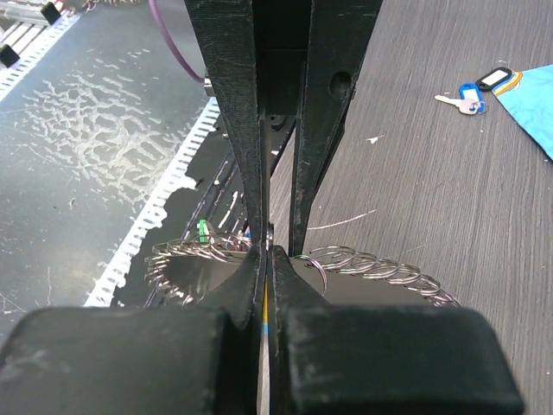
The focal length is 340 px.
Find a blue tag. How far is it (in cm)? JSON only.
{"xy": [469, 91], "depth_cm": 42.8}
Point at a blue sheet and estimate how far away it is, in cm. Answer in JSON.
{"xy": [524, 94], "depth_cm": 41.4}
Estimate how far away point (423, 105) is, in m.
0.431
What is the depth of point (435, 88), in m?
0.441
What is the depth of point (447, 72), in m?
0.452
